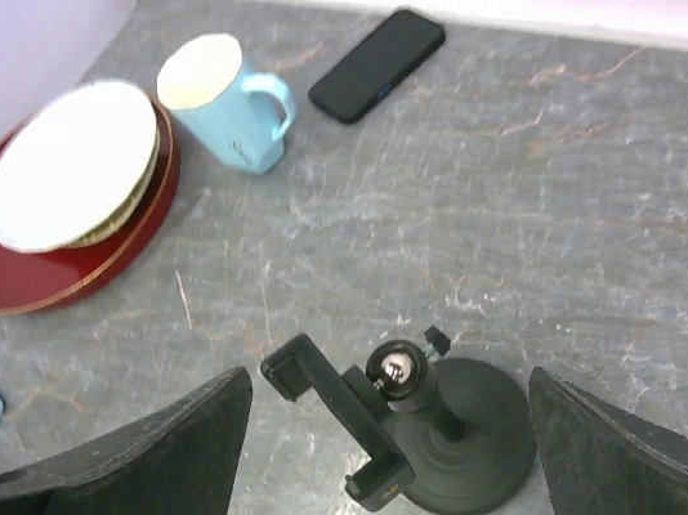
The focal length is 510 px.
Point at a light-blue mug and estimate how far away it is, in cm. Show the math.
Position in the image: (210, 86)
Opposite edges: (197, 136), (258, 74)
Apparent size = sqrt((258 - 197)**2 + (136 - 74)**2) = 87 px
Real size ~ 7.8 cm
Depth = focal length * real size / apparent size = 510 * 7.8 / 87 = 45.7 cm
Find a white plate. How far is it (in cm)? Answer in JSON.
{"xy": [76, 161], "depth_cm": 54.0}
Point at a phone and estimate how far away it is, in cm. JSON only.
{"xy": [405, 39], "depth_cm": 52.9}
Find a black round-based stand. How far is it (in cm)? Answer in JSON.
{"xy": [470, 475], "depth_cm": 33.9}
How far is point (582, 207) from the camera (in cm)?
41.4
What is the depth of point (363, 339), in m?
0.418
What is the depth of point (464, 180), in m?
0.454
